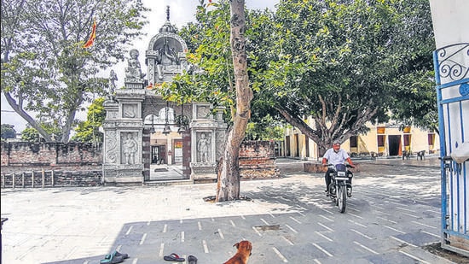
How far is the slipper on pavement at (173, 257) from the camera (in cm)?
353.9
